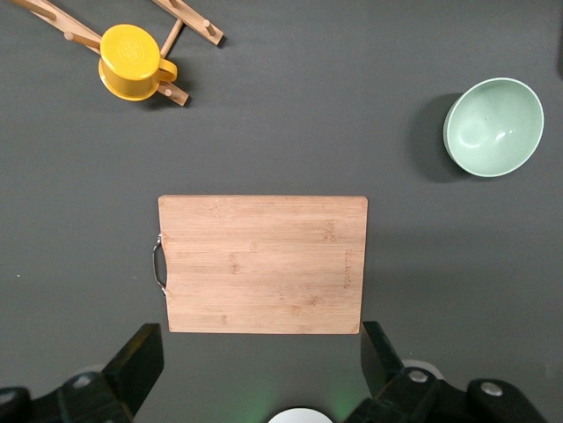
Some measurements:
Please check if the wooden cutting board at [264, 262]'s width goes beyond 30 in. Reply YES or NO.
NO
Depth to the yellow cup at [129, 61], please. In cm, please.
Somewhere near 40.8 cm.
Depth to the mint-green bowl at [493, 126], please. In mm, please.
The mint-green bowl at [493, 126] sits about 517 mm away.
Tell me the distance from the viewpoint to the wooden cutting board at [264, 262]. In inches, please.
22.2 in.
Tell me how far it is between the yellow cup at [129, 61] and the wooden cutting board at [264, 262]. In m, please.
The distance is about 0.342 m.
